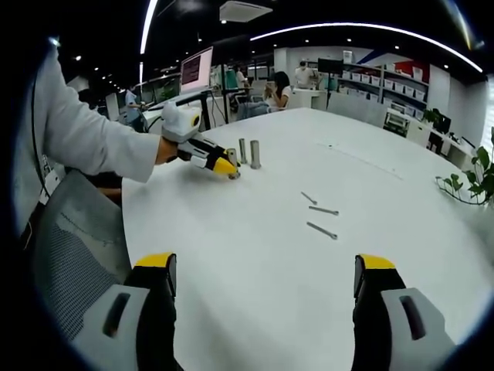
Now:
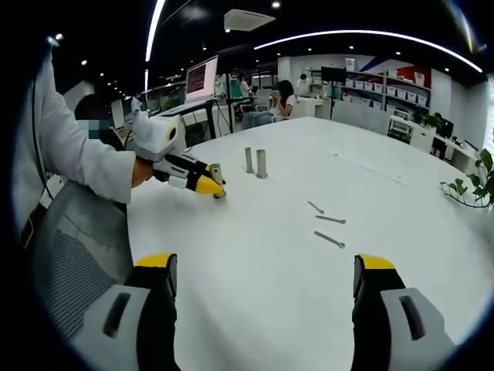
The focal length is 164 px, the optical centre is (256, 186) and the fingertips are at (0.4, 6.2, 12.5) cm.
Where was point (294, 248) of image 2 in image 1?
[287, 239]
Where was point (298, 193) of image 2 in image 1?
[292, 184]
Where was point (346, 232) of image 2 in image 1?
[340, 224]
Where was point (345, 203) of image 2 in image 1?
[340, 195]
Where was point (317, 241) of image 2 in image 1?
[311, 233]
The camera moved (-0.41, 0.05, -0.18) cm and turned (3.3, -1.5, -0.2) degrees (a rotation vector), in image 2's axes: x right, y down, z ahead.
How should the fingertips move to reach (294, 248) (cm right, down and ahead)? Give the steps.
Match in image 1: (287, 239)
Lens distortion: small
Corrected for the turn = (287, 239) rotated by (-3.3, 1.5, 0.2) degrees = (292, 250)
Disparity in x = 292 − 294 = -2 px, too small to triangulate
Depth ≈ 21.3 cm
Right of the camera ≈ 5.3 cm
Down from the camera ≈ 8.6 cm
From the fingertips = (right, down, depth) − fingertips = (5.3, 8.6, 21.3) − (0.4, 6.2, 12.5) = (4.9, 2.4, 8.8) cm
Would closing now pinch that exact spot? no
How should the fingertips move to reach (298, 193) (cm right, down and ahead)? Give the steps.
Match in image 1: (292, 184)
Lens distortion: small
Corrected for the turn = (292, 184) rotated by (-3.3, 1.5, 0.2) degrees = (297, 194)
Disparity in x = 297 − 298 = -1 px, too small to triangulate
Depth ≈ 32.0 cm
Right of the camera ≈ 8.4 cm
Down from the camera ≈ 1.4 cm
From the fingertips = (right, down, depth) − fingertips = (8.4, 1.4, 32.0) − (0.4, 6.2, 12.5) = (8.0, -4.8, 19.5) cm
Would closing now pinch that exact spot? no
